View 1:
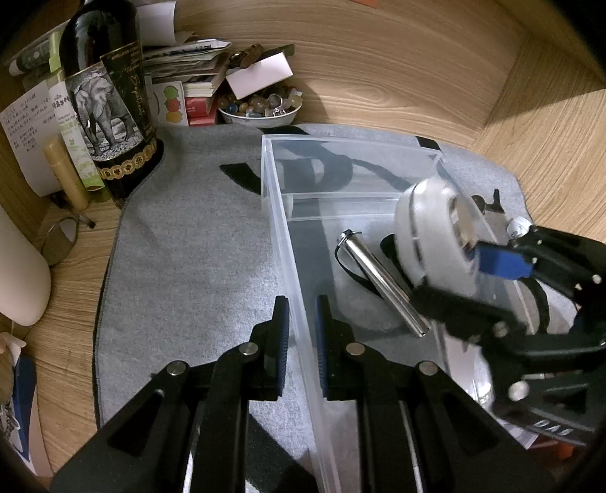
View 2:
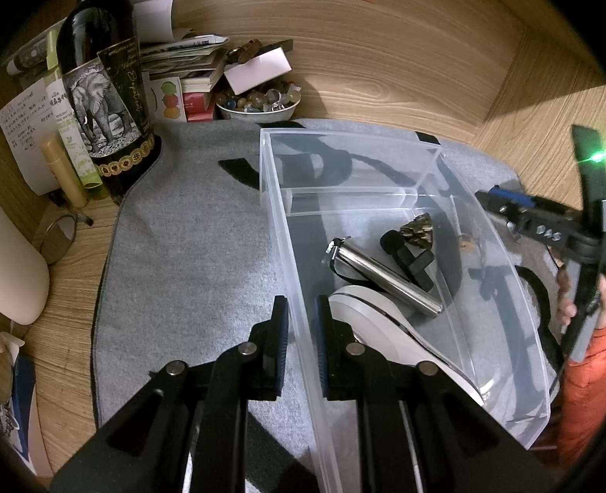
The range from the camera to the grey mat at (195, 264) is 16.5 cm.
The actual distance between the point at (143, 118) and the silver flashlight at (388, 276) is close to 23.8 cm.
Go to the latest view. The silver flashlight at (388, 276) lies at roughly 16.5 cm from the camera.
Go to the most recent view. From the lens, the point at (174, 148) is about 20.6 cm away.
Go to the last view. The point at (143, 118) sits 14.6 cm from the camera.
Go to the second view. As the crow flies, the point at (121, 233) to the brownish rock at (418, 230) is 25.5 cm.
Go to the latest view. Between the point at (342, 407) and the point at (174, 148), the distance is 27.5 cm.
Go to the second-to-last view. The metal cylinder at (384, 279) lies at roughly 16.7 cm from the camera.
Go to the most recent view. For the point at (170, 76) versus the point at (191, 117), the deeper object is the point at (191, 117).
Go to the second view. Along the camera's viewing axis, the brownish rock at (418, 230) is 18.7 cm out.
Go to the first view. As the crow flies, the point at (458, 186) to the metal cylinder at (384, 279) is 10.4 cm.
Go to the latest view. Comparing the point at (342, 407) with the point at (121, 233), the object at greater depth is the point at (121, 233).
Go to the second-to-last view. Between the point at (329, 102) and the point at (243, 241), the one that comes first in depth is the point at (243, 241).
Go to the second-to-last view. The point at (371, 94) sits 31.4 cm from the camera.
